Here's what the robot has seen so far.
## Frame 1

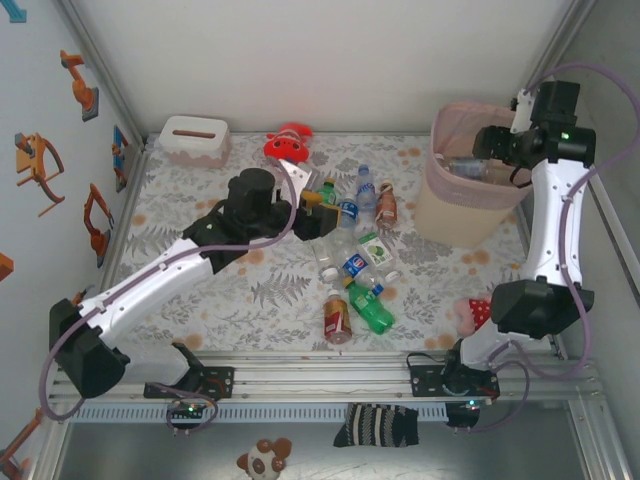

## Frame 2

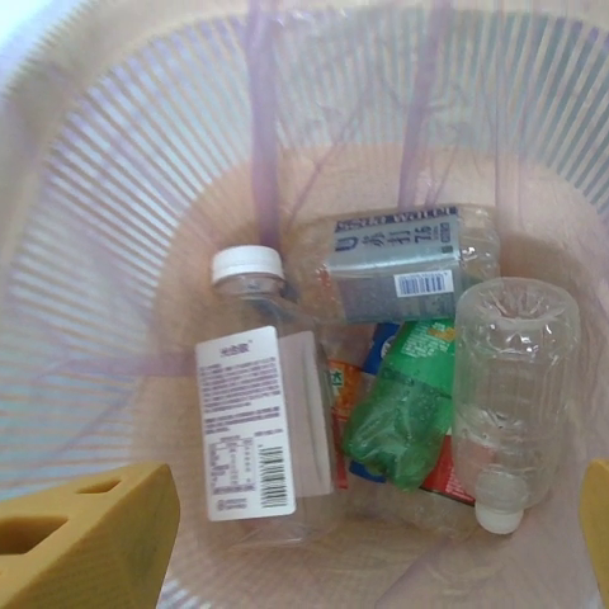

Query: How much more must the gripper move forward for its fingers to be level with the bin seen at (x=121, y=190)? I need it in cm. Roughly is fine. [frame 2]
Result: 14
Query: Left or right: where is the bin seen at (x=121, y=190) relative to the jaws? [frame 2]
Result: left
